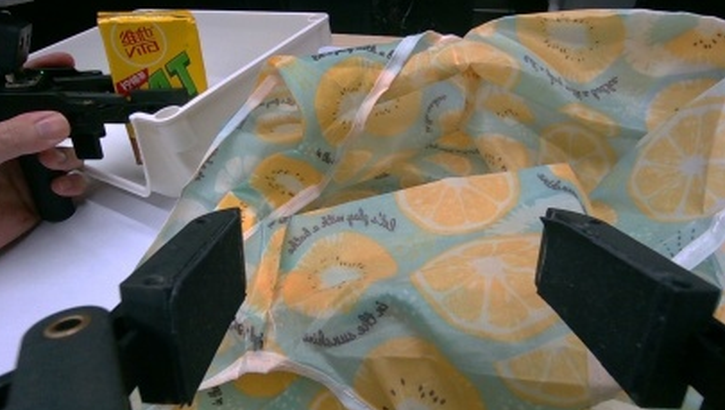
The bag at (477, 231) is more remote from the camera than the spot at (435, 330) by 31 mm.
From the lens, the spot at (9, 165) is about 283 mm away.
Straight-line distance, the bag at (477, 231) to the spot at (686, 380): 85 mm.
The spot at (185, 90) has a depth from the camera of 285 mm.
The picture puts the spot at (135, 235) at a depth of 283 mm.
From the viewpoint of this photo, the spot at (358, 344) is 128 mm away.
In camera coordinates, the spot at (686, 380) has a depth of 67 mm.
